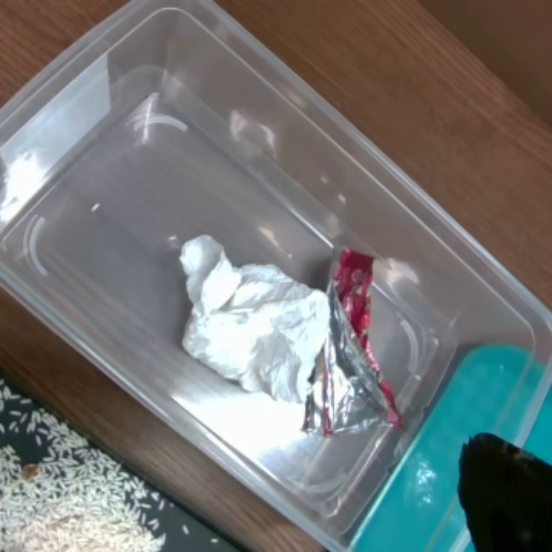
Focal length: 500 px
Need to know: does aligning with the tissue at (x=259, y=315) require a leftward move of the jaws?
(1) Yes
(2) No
(2)

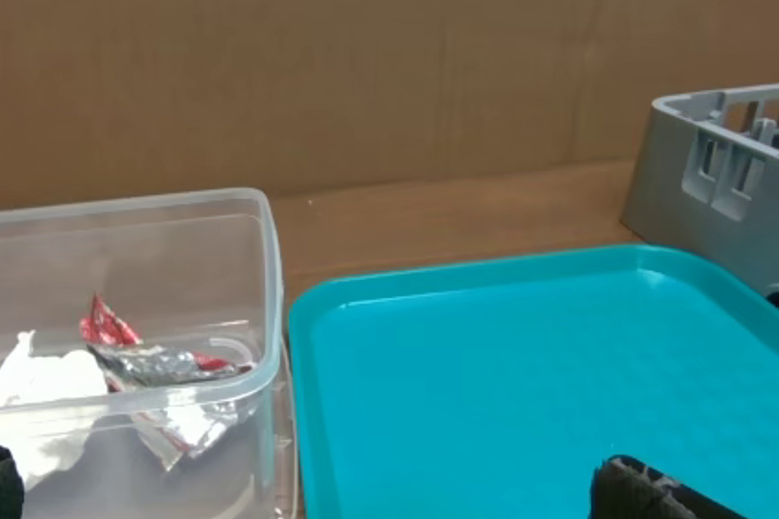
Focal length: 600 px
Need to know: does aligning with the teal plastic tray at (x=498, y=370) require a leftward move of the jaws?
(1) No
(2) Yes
(1)

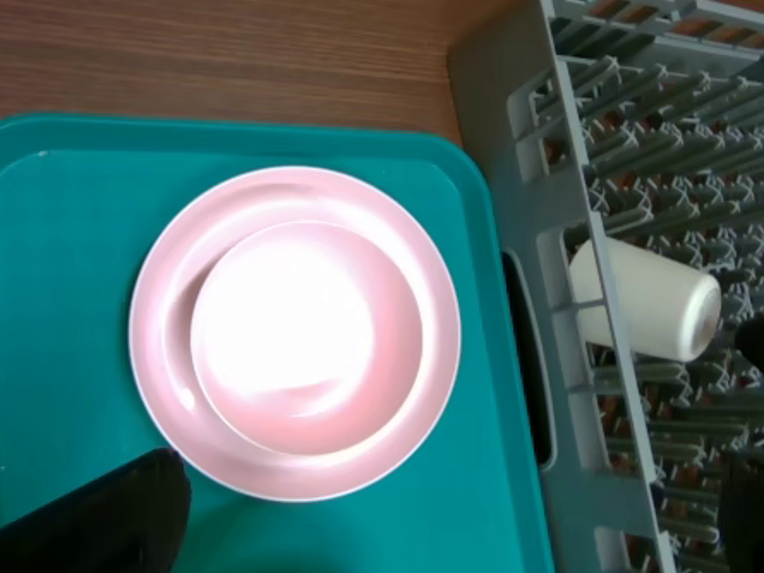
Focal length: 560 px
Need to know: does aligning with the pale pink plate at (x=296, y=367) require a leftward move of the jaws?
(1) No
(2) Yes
(2)

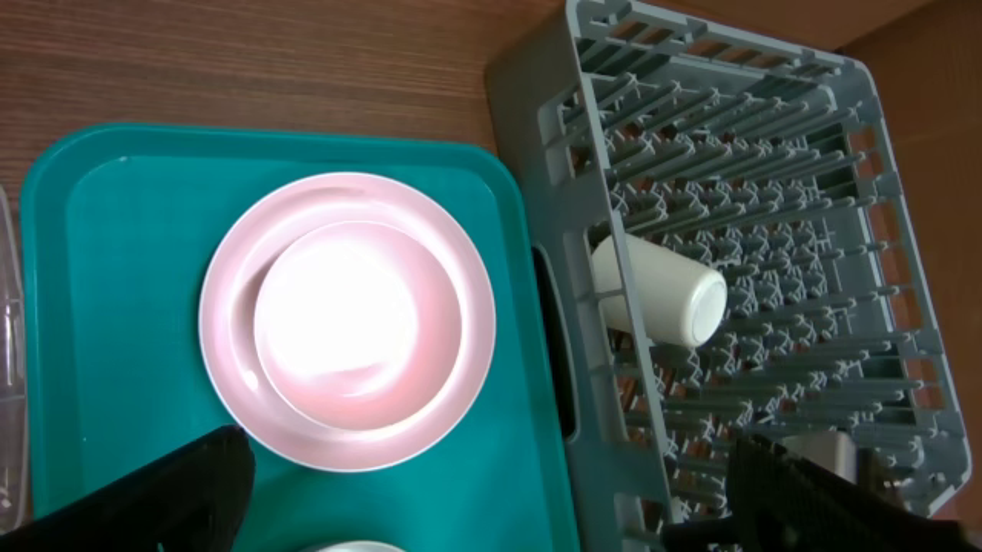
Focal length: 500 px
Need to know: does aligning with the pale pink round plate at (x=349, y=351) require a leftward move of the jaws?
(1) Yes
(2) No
(1)

